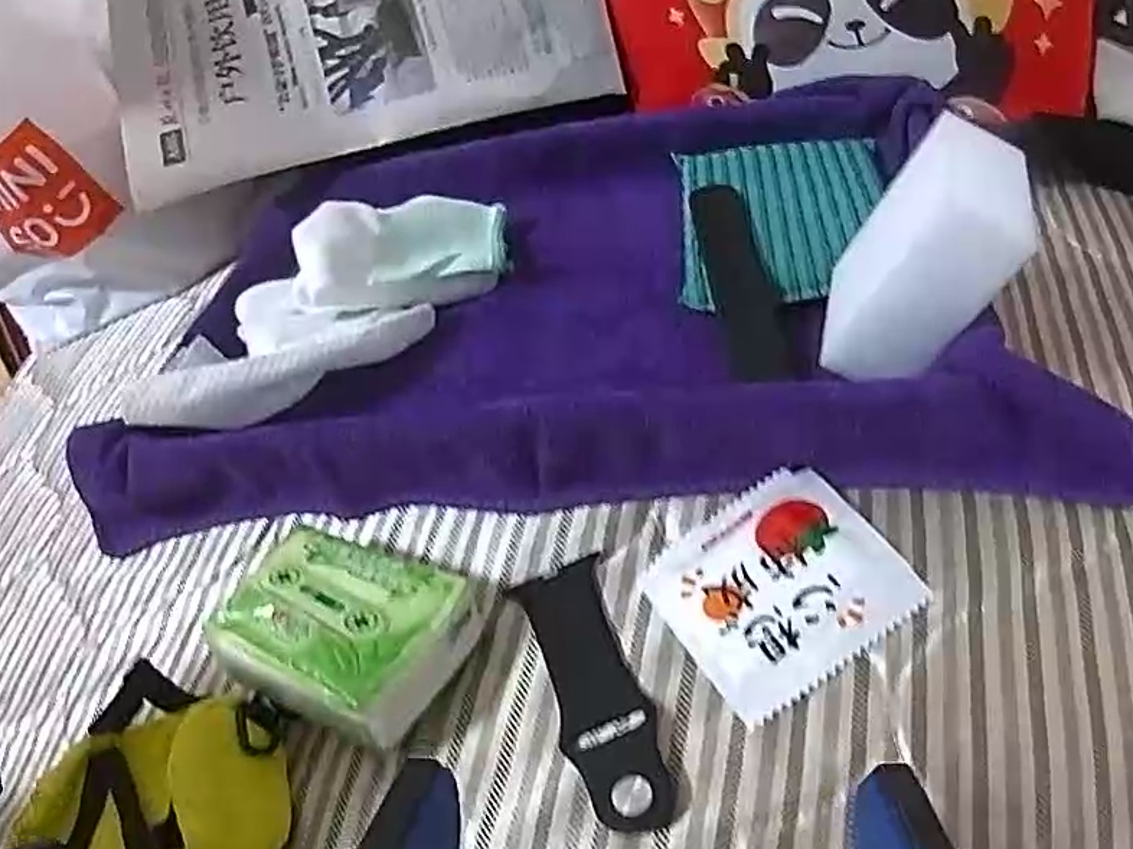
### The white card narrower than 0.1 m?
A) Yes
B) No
A) Yes

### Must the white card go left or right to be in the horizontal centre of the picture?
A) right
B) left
B) left

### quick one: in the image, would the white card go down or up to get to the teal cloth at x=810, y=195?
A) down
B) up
B) up

